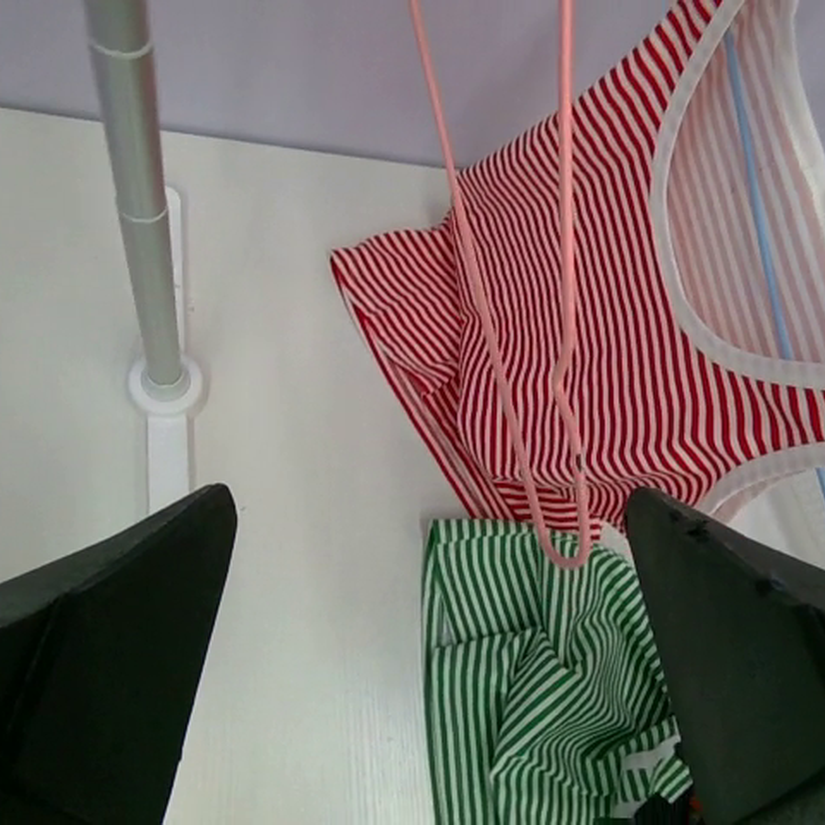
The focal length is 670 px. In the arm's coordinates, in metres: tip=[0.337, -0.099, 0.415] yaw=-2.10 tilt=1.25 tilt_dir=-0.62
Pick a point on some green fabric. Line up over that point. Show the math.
Green fabric: at (547, 695)
Spot straight below the gripper: (292, 628)
Error right in the picture ≈ 0.193 m
Error up in the picture ≈ -0.046 m
Picture right, in the arm's axes = (cos(yaw), sin(yaw)) = (cos(-2.10), sin(-2.10)) = (-0.505, -0.863)
Picture up, in the arm's axes = (-sin(yaw), cos(yaw)) = (0.863, -0.505)
Move = error right × picture right + error up × picture up = 0.193 × (-0.505, -0.863) + (-0.046) × (0.863, -0.505) = (-0.137, -0.143) m
Goal = tip + move = (0.337, -0.099) + (-0.137, -0.143) = (0.200, -0.242) m
Distance to move = √((-0.137)² + (-0.143)²) = 0.198 m
Already lined up (within 0.02 m)? 0.198 ≥ 0.02, so no
